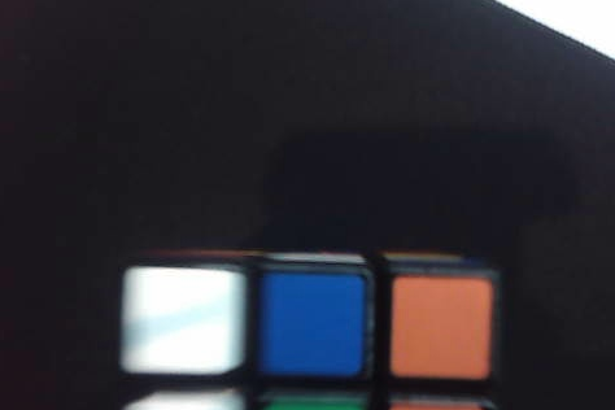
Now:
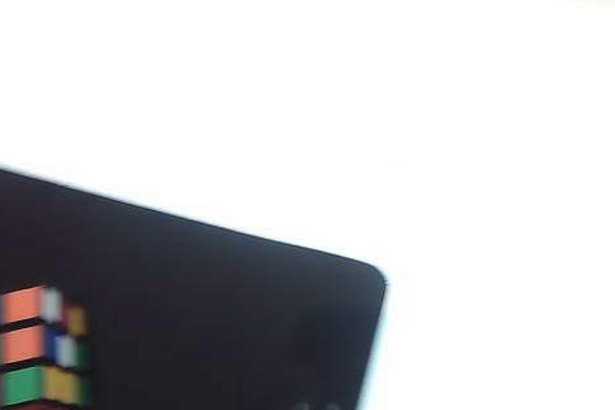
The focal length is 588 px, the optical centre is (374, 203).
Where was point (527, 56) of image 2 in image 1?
out of view
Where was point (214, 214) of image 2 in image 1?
out of view
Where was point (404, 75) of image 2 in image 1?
out of view
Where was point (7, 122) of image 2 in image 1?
out of view
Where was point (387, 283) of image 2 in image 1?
out of view
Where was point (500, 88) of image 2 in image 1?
out of view
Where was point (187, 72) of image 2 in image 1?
out of view
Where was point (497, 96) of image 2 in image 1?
out of view
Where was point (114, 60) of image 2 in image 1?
out of view
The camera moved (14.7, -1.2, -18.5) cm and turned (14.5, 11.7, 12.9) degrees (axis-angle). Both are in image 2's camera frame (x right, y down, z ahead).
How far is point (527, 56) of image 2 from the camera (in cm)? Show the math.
Match in image 1: out of view, so can't triangulate
Depth ≈ 44.2 cm
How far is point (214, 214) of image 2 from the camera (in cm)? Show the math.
Match in image 1: out of view, so can't triangulate
Depth ≈ 37.2 cm
